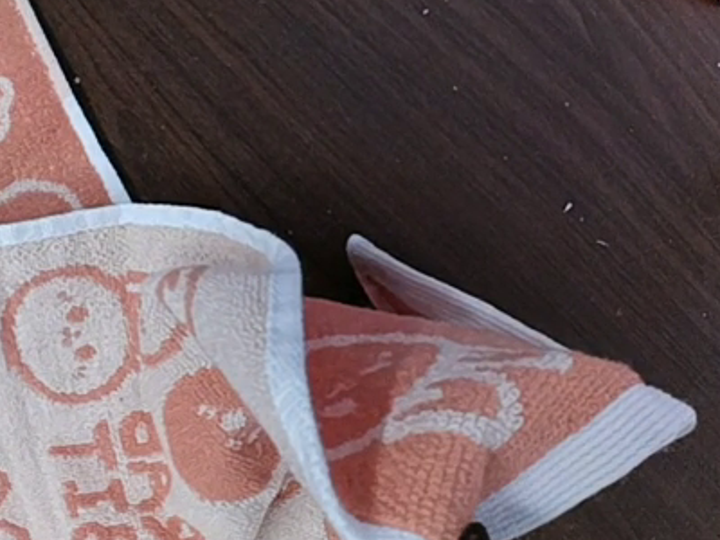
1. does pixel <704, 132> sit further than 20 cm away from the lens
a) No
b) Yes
b
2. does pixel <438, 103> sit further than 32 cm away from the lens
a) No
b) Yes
a
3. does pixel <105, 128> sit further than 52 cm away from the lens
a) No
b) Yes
a
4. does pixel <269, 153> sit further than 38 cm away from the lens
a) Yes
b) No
b
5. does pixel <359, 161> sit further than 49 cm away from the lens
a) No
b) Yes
a
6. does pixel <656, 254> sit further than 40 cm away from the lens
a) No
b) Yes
a
